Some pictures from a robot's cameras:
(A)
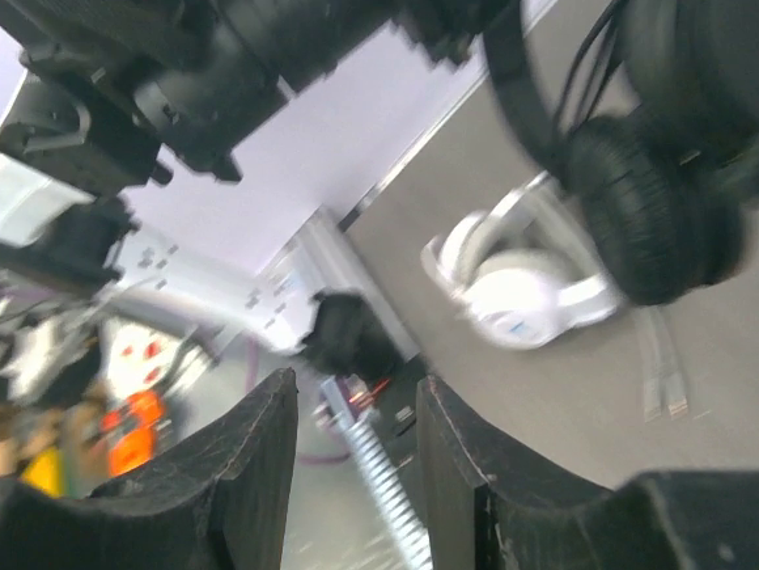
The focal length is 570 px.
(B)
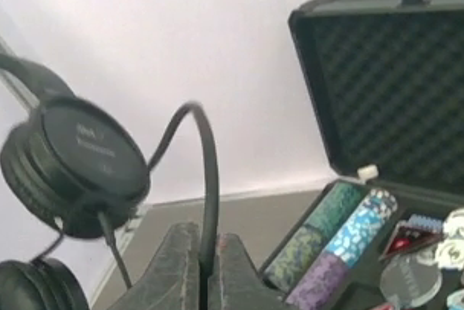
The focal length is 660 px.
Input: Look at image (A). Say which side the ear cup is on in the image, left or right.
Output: right
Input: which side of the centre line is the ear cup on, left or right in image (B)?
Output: left
